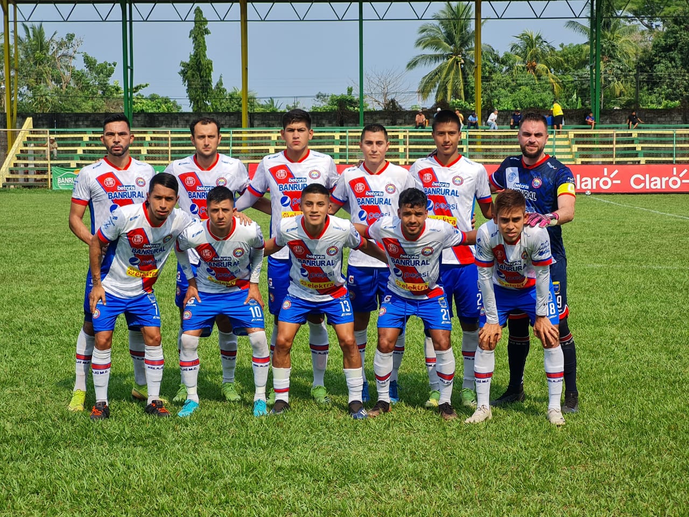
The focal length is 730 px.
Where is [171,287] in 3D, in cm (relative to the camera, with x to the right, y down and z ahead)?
(-261, 44, 1098)

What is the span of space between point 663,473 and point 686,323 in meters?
4.49

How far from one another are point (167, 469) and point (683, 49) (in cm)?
5531

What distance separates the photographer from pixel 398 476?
4516 millimetres

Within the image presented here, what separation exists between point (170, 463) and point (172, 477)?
217mm

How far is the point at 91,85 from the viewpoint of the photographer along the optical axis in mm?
62281

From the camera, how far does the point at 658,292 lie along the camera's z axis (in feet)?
33.4

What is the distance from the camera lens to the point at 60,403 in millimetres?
5926

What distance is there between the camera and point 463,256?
6.07m

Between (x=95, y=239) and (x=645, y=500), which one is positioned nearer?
(x=645, y=500)

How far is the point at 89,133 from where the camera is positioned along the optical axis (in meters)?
34.4

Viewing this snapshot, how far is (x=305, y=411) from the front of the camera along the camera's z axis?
5754 mm

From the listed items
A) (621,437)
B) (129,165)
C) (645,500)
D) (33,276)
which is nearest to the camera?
(645,500)

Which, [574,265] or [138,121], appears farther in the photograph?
[138,121]

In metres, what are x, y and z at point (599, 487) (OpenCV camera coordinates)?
(1.51, 1.36, 4.32)

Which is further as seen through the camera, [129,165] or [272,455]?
[129,165]

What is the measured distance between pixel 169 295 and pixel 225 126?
2857 cm

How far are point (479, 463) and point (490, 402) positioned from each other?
57.4 inches

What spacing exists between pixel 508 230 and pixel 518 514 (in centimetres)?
210

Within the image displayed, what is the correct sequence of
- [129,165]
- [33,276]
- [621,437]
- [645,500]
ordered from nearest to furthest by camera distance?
[645,500], [621,437], [129,165], [33,276]

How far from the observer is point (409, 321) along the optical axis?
905 centimetres

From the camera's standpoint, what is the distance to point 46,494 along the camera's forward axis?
14.1 ft

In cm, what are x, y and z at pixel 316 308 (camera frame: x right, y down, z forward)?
(-22, 40, 582)
